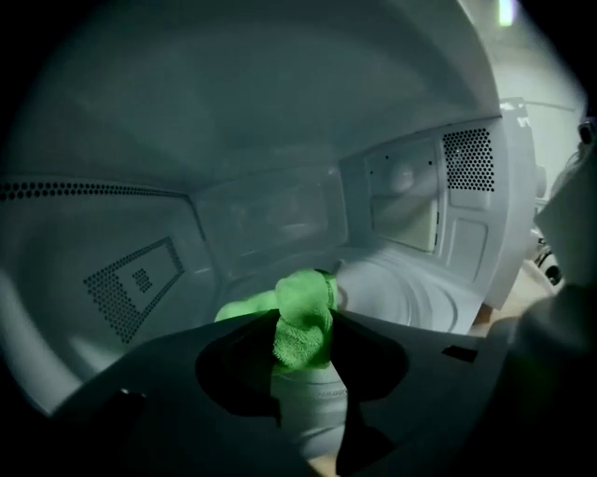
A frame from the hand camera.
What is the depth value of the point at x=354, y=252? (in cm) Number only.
24.5
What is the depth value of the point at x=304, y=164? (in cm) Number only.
22.5
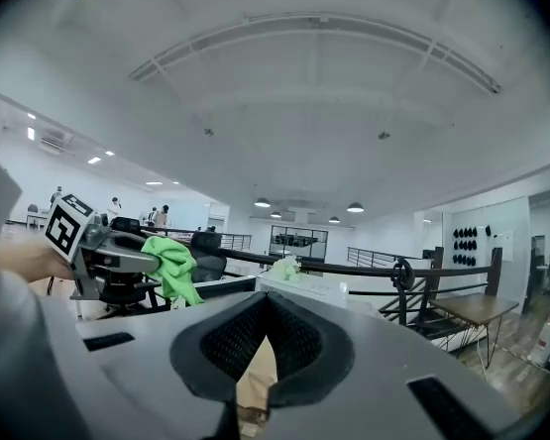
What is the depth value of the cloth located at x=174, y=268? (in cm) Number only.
20.9
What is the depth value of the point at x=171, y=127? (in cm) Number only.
230.8
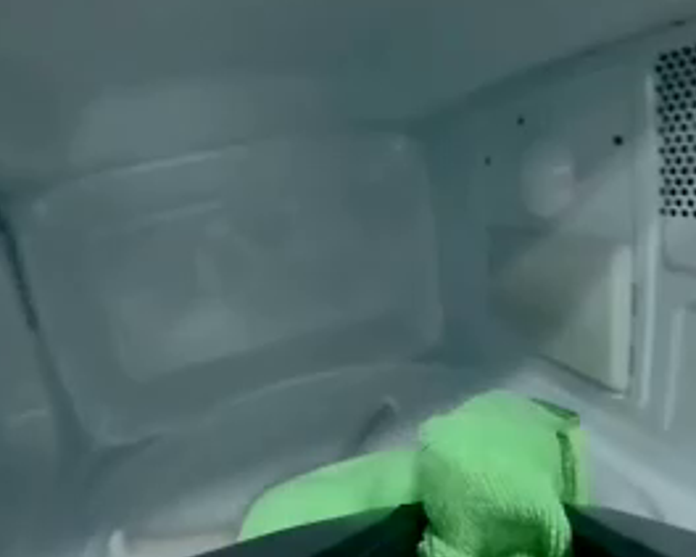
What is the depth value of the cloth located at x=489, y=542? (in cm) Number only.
7.5
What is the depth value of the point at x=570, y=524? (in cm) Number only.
7.2
